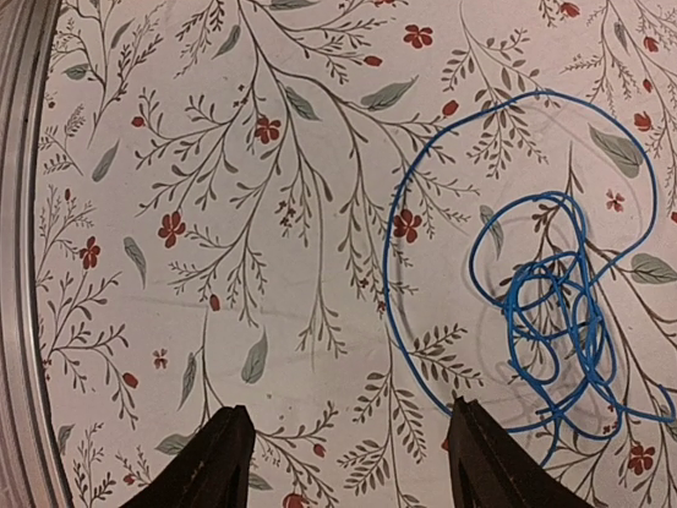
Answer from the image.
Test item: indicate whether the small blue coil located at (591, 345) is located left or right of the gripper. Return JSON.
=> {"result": "right"}
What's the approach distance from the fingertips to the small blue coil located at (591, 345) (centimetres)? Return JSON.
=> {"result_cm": 5.2}
